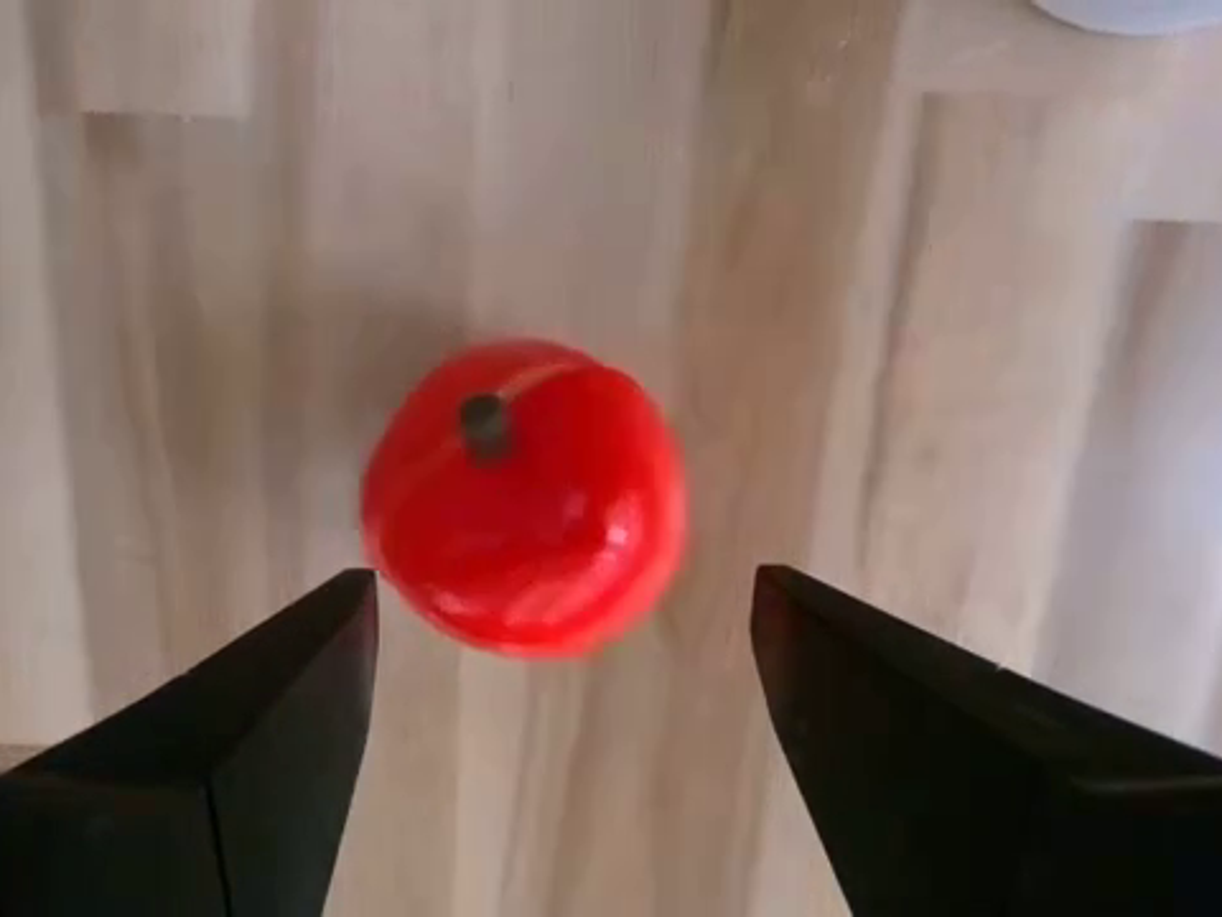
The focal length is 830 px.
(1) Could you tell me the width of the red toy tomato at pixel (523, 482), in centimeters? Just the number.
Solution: 5.7
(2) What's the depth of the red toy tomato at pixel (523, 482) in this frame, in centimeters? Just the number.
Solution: 12.9
